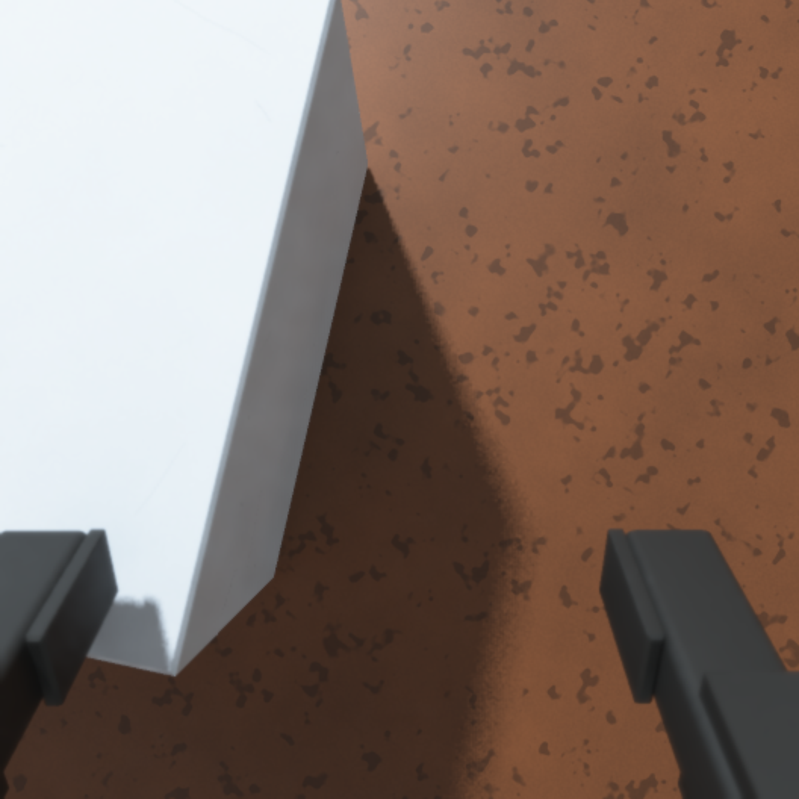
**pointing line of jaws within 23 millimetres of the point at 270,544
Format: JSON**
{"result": false}

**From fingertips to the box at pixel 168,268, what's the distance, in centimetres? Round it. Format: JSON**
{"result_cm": 5}

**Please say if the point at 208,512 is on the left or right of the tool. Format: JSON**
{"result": "left"}

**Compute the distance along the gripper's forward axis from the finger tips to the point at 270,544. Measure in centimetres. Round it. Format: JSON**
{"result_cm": 6}

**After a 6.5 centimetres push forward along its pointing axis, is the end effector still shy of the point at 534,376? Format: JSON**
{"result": true}

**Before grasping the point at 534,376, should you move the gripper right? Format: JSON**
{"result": true}

